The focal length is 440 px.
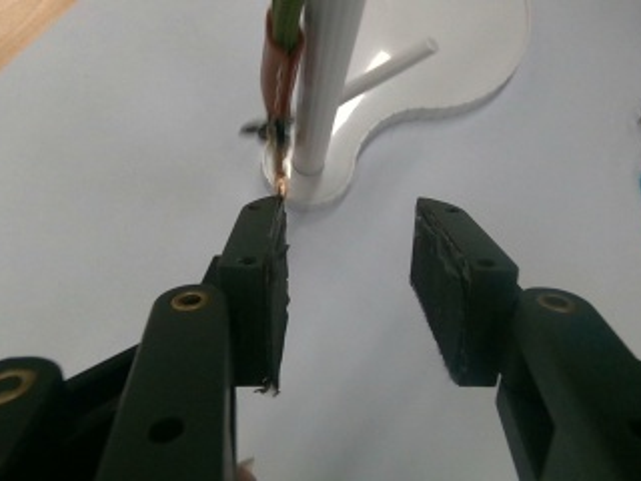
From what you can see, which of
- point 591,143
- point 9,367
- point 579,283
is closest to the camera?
point 9,367

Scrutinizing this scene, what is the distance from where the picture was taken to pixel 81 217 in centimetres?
26.3

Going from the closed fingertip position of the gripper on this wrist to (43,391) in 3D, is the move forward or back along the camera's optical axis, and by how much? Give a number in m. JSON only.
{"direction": "back", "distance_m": 0.051}

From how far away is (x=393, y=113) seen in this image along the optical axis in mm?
284

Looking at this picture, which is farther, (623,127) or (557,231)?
(623,127)

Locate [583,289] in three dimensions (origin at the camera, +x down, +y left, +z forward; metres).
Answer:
(0.033, -0.175, 0.286)

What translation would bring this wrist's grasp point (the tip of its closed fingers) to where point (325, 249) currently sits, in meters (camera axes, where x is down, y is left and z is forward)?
(0.010, 0.002, 0.166)

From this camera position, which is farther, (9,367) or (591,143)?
(591,143)

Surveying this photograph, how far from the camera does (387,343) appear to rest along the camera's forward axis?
266 mm

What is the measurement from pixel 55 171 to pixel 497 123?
0.962ft

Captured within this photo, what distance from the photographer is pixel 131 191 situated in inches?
10.60

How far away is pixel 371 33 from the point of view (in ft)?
0.97

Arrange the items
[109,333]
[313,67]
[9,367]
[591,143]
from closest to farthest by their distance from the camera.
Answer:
[9,367] → [313,67] → [109,333] → [591,143]

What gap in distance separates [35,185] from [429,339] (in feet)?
0.85

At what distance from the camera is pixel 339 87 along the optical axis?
182 mm

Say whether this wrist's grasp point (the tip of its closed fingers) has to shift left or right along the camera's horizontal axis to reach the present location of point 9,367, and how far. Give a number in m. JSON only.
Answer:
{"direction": "left", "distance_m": 0.049}

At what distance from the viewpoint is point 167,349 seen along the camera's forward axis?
63 mm

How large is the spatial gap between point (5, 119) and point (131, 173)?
0.09 meters

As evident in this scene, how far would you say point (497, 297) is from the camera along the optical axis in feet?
0.25

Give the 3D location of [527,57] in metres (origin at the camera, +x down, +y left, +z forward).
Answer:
(-0.135, -0.153, 0.318)

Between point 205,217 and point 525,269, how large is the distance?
210 mm

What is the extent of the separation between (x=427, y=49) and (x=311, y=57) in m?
0.17

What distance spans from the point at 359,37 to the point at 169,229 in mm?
179

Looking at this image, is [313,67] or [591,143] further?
[591,143]

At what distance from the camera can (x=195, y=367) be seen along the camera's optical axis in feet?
0.20

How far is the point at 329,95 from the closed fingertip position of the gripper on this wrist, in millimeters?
95

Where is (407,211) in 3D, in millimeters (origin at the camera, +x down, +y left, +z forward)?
(-19, -57, 285)
